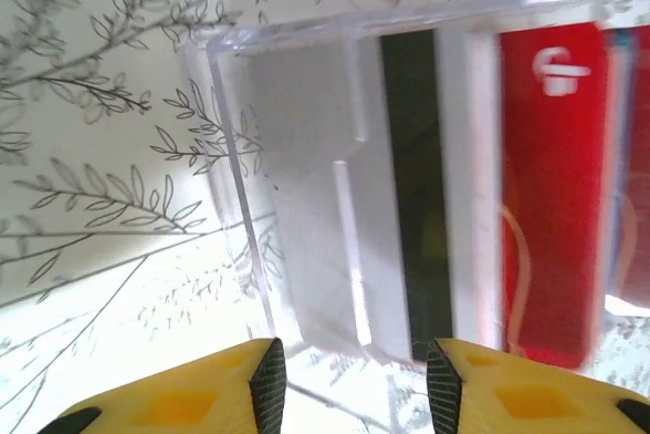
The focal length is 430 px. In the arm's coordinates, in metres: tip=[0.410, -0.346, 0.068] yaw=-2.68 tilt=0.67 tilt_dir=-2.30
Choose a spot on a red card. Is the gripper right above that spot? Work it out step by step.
Red card: at (558, 124)
Spot straight below the gripper: (264, 286)
Gap right in the image ≈ 0.042 m
Gap up in the image ≈ 0.048 m
Image right, in the arm's axes = (cos(yaw), sin(yaw)) = (cos(-2.68), sin(-2.68)) = (-0.895, -0.445)
Image up, in the arm's axes = (-sin(yaw), cos(yaw)) = (0.445, -0.895)
Move = gap right × image right + gap up × image up = 0.042 × (-0.895, -0.445) + 0.048 × (0.445, -0.895) = (-0.016, -0.062) m
Goal = tip + move = (0.410, -0.346) + (-0.016, -0.062) = (0.394, -0.408) m
Length of the move = √((-0.016)² + (-0.062)²) = 0.064 m
Lined up (within 0.02 m)? 0.064 ≥ 0.02, so no
